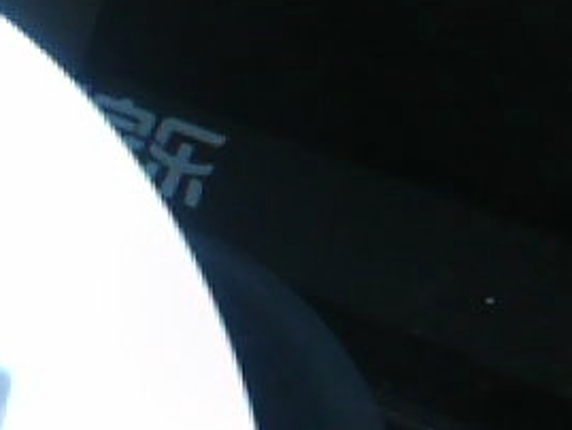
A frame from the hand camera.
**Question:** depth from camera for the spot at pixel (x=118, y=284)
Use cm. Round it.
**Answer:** 12

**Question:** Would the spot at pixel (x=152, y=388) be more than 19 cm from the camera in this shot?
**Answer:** Nope

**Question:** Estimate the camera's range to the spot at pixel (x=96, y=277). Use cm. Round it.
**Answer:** 12

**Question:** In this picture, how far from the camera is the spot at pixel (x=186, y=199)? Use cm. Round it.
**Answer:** 20

